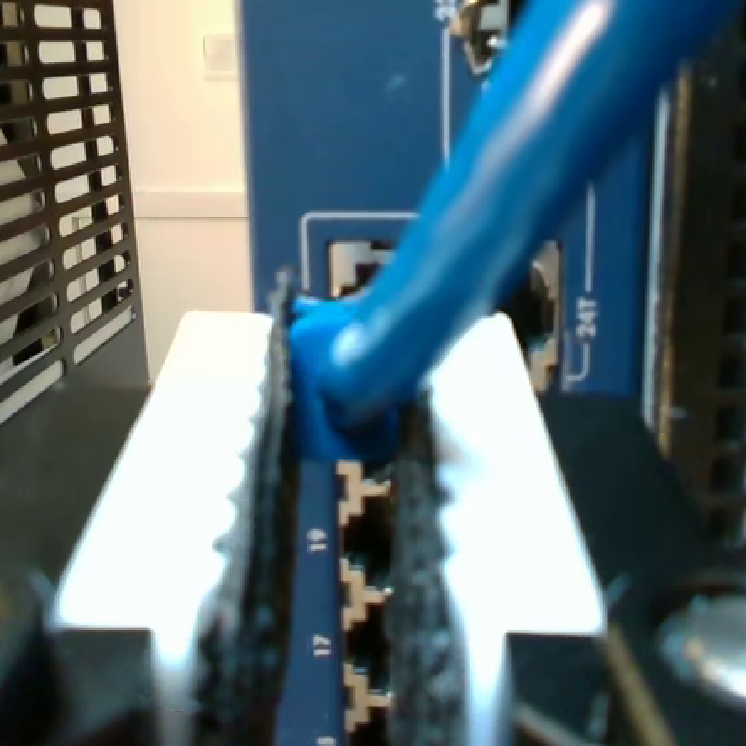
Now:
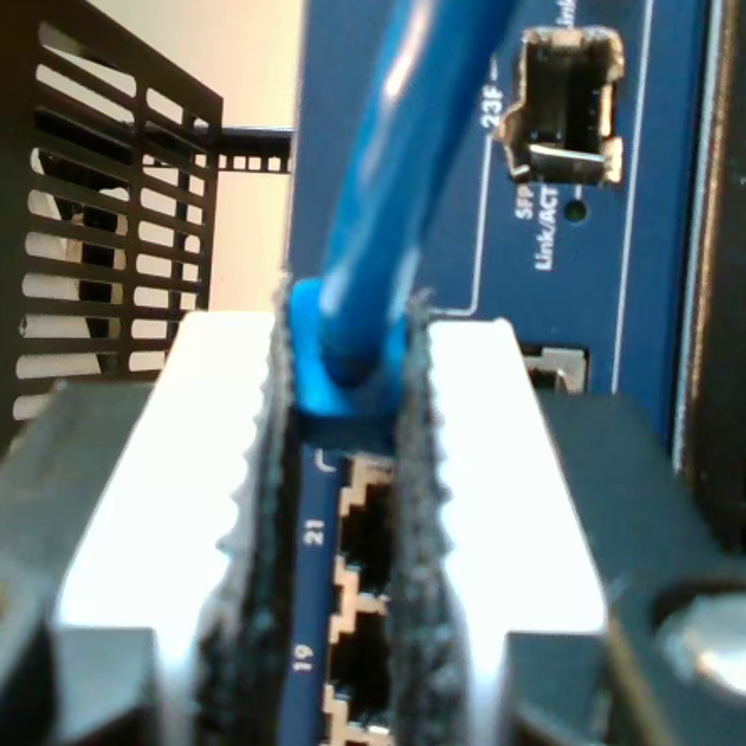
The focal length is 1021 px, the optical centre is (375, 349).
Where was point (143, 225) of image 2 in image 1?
[37, 9]
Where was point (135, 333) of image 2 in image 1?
[51, 128]
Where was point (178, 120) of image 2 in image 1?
out of view
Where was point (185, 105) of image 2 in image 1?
out of view
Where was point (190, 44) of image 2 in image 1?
out of view
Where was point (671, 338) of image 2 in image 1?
[641, 224]
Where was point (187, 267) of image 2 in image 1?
[90, 44]
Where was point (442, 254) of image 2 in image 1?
[410, 161]
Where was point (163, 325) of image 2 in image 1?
[78, 111]
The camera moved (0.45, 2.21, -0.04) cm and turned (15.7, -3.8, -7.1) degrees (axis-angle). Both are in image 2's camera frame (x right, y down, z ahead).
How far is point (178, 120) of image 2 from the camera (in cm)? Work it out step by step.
In image 1: out of view, so can't triangulate
Depth by eye ≈ 50.3 cm
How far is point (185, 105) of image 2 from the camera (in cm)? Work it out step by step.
In image 1: out of view, so can't triangulate
Depth by eye ≈ 50.3 cm
